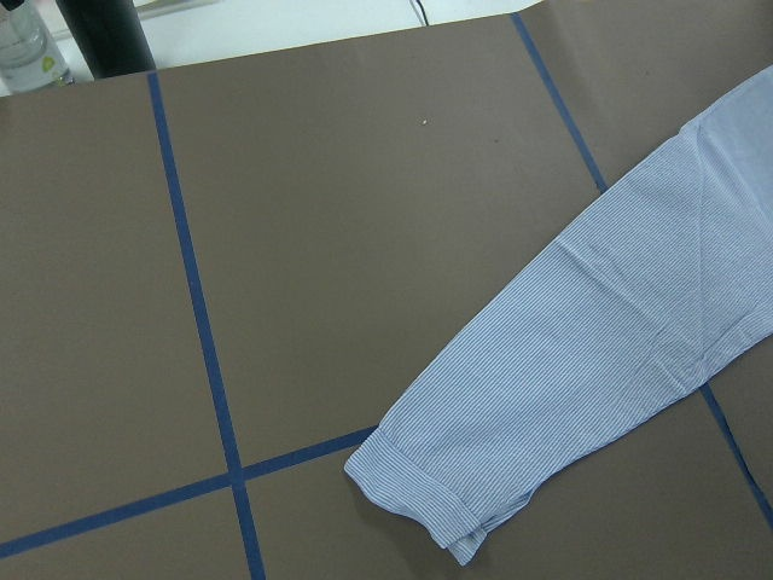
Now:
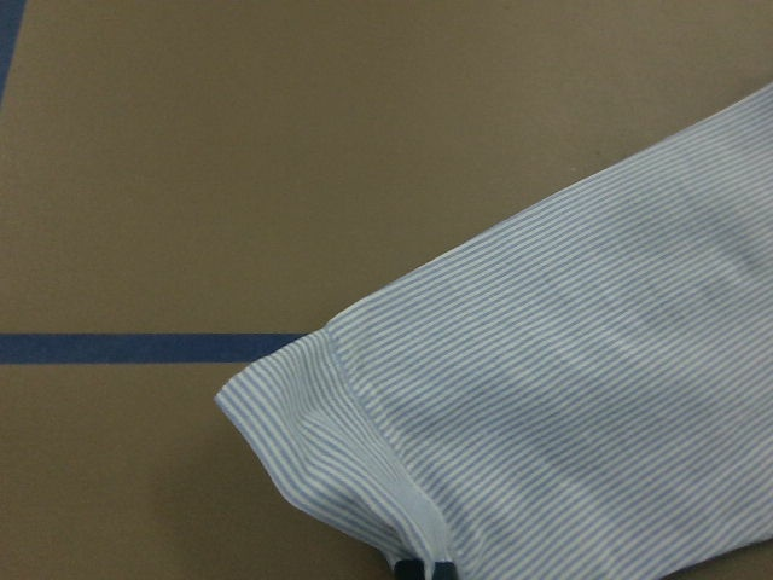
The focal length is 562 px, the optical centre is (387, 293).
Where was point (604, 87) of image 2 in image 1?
[468, 270]
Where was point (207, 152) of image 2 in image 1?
[308, 359]
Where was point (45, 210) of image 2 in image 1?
[254, 407]
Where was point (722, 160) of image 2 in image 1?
[529, 290]
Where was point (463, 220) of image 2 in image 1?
[423, 356]
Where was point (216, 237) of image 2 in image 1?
[326, 396]
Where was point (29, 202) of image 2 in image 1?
[246, 405]
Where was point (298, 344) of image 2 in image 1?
[375, 432]
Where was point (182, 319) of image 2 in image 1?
[325, 435]
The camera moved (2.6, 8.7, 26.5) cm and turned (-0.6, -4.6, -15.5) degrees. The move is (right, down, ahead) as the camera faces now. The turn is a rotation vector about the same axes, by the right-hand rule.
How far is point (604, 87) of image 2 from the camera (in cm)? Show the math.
Same point in image 1: (468, 270)
Lens distortion: small
Corrected for the turn = (468, 270) rotated by (0.6, 4.6, 15.5) degrees = (518, 293)
Disparity in y = 293 − 87 = 206 px
Pixels from centre = 293 − 293 = 0 px
Depth = (focal length × move down − pixels from centre × move ahead) ÷ disparity = (562 × 8.7 − 0 × 26.5) ÷ 206 = (4889.4 − 0) ÷ 206 = 4889.4 ÷ 206 = 23.7 cm
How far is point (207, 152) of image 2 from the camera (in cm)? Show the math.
Same point in image 1: (308, 359)
Lens distortion: small
Corrected for the turn = (308, 359) rotated by (0.6, 4.6, 15.5) degrees = (339, 335)
Disparity in y = 335 − 152 = 183 px
Pixels from centre = 335 − 293 = 42 px
Depth = (focal length × move down − pixels from centre × move ahead) ÷ disparity = (562 × 8.7 − 42 × 26.5) ÷ 183 = (4889.4 − 1113) ÷ 183 = 3776.4 ÷ 183 = 20.6 cm
